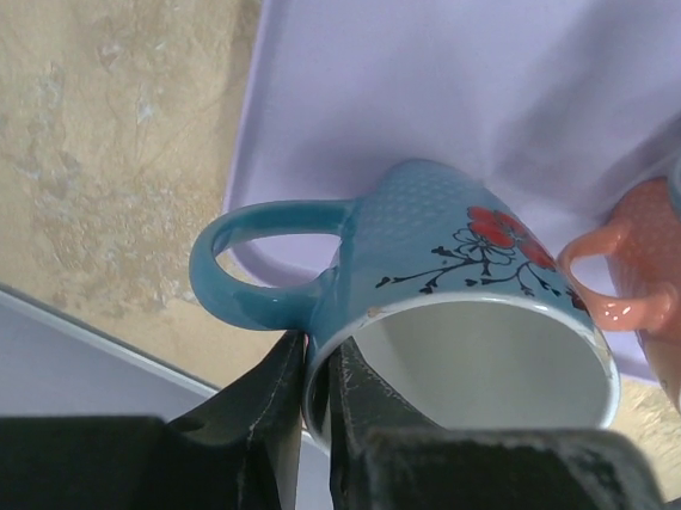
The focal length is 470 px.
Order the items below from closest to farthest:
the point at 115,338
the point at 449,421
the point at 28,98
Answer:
the point at 449,421
the point at 28,98
the point at 115,338

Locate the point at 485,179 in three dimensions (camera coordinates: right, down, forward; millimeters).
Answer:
(62, -32, 197)

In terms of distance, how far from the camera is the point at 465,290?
4.08 inches

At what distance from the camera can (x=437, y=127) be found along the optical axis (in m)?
0.185

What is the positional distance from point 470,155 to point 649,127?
7.1cm

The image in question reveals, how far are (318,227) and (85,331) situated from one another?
7.83 inches

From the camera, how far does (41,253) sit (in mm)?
229

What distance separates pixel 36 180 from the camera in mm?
205

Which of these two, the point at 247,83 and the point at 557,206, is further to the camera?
the point at 557,206

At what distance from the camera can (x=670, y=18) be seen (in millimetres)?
160

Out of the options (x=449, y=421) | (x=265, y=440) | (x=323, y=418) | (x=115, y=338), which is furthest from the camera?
(x=115, y=338)

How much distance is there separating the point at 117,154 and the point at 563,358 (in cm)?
18.6

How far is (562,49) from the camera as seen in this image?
0.167 meters

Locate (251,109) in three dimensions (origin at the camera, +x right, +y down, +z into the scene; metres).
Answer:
(-0.034, -0.056, 0.178)

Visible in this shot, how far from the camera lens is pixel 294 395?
105 millimetres

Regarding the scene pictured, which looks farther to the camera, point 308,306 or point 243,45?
point 243,45

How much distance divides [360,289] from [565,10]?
126 mm

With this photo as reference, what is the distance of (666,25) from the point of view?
161 mm

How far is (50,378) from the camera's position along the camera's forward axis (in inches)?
10.91

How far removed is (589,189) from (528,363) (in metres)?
0.096

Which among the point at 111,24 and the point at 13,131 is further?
the point at 13,131

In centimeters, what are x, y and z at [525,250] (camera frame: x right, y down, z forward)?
(5.0, -0.1, 12.6)

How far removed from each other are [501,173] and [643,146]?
0.057 meters
